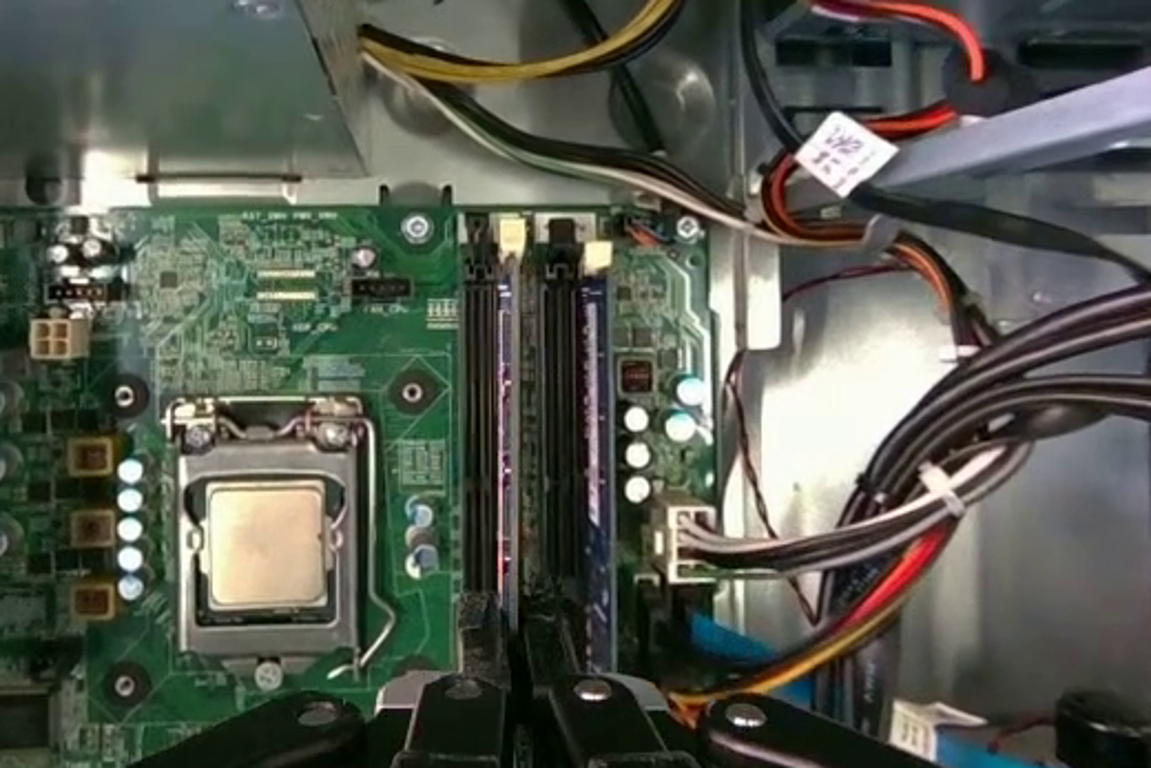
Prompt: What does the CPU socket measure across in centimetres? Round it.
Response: 5

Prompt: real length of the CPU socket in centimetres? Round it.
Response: 7

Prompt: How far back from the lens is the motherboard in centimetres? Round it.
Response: 23

